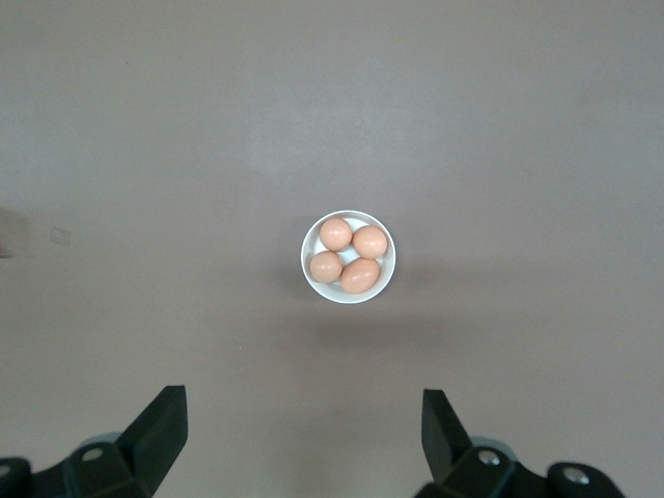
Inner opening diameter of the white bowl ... 11.0cm
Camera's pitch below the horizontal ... 82°
